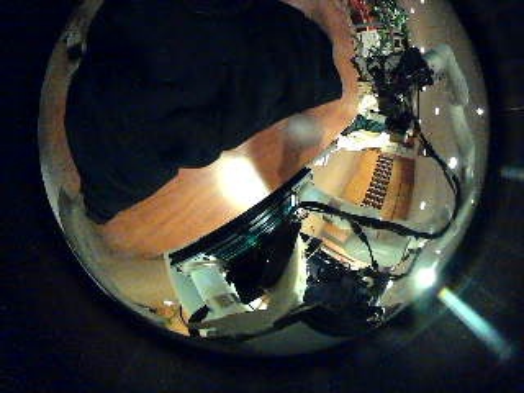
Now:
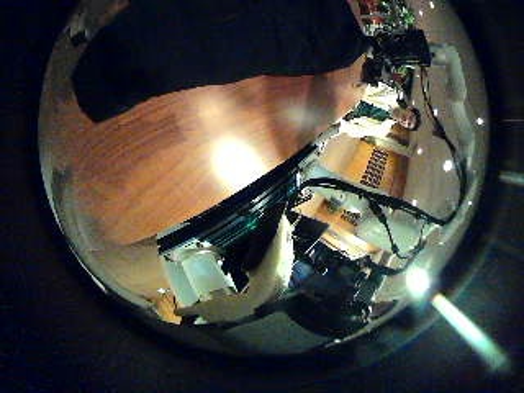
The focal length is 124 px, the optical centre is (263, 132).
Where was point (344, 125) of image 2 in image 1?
[342, 140]
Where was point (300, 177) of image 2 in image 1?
[295, 199]
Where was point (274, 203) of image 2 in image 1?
[272, 223]
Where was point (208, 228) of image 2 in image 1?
[214, 244]
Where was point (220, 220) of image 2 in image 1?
[224, 237]
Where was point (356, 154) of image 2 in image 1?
[359, 164]
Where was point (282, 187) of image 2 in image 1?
[278, 208]
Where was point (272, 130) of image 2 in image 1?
[260, 171]
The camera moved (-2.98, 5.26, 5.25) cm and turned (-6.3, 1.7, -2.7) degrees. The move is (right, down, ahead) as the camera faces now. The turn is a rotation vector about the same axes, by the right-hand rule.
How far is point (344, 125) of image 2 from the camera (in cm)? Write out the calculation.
Same point in image 1: (342, 140)
Lens distortion: too large to triangulate
Estimated depth ≈ 88.7 cm
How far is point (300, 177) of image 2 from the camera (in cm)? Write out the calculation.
Same point in image 1: (295, 199)
Lens distortion: too large to triangulate
Estimated depth ≈ 39.5 cm
